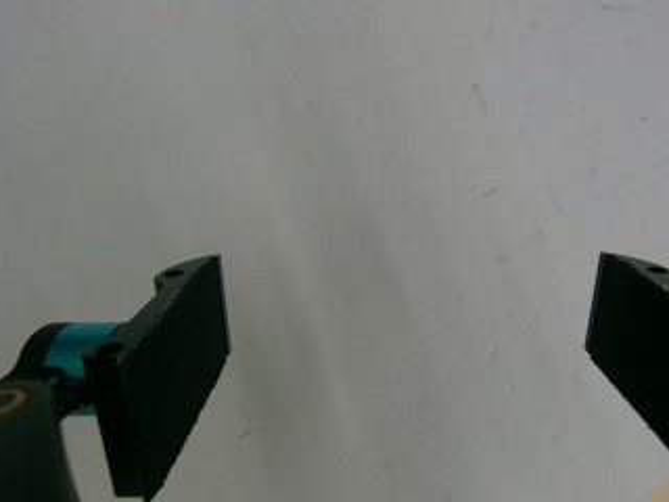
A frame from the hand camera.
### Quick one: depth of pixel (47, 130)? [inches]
Around 6.2 in

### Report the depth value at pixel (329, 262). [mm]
Around 169 mm

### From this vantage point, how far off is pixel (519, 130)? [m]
Around 0.188 m

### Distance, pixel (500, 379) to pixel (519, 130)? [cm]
Around 10.3 cm

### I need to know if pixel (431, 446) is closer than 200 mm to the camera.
Yes

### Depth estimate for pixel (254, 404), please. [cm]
Around 16.0 cm

